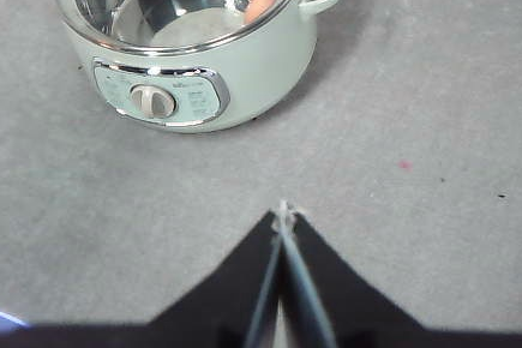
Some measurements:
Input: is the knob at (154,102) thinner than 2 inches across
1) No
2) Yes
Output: 2) Yes
